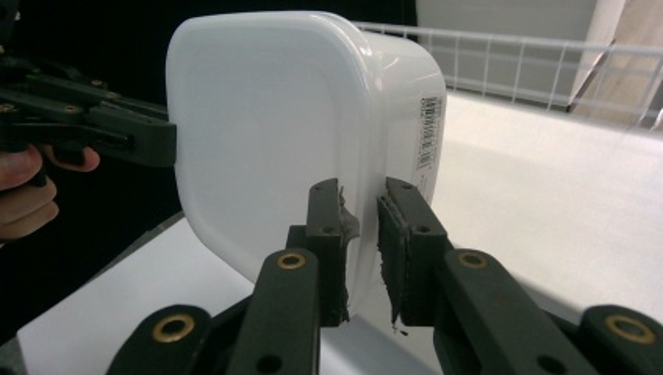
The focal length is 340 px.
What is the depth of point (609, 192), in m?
0.192
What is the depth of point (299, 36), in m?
0.111
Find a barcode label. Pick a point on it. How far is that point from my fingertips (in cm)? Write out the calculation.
Where the fingertips would meet: pixel (357, 213), depth ≈ 11.2 cm
Barcode label: pixel (432, 103), depth ≈ 13.9 cm
Forward = object depth − fingertip depth = 13.9 − 11.2 = 2.7 cm
Right of the fingertips ≈ 3.3 cm
Down from the fingertips ≈ -4.3 cm
Total distance = √(forward² + right² + down²) = √(2.7² + 3.3² + (-4.3)²) = 6.1 cm
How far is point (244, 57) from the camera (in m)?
0.145
